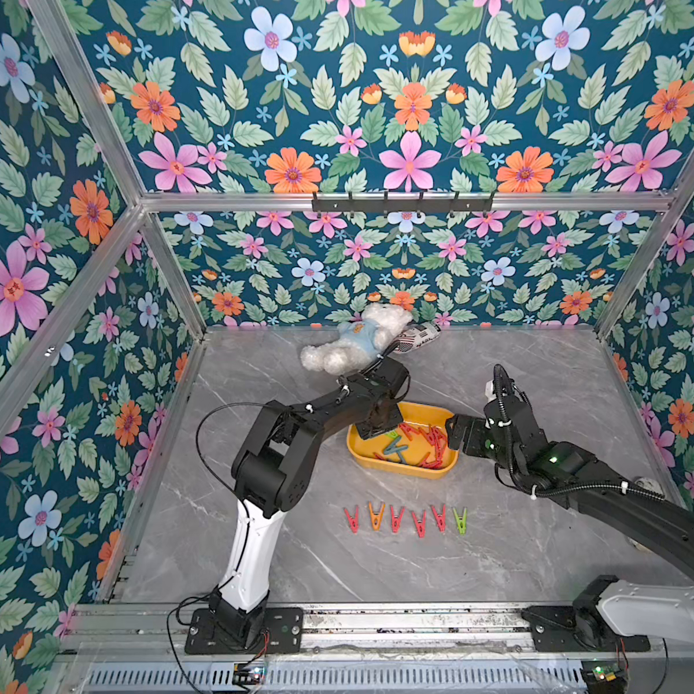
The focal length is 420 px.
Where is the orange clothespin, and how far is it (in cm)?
(376, 518), 87.3 cm
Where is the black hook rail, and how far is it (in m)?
(350, 206), 0.939 m
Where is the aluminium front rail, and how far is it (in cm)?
(114, 631), 76.5 cm
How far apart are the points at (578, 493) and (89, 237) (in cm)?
95.9
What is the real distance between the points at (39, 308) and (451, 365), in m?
0.880
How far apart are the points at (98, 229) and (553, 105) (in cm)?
92.6
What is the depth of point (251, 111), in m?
0.812
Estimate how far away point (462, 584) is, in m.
0.806
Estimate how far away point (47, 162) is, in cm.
71.7
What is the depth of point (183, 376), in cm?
117.9
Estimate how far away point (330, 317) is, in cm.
124.1
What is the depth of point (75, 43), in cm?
73.2
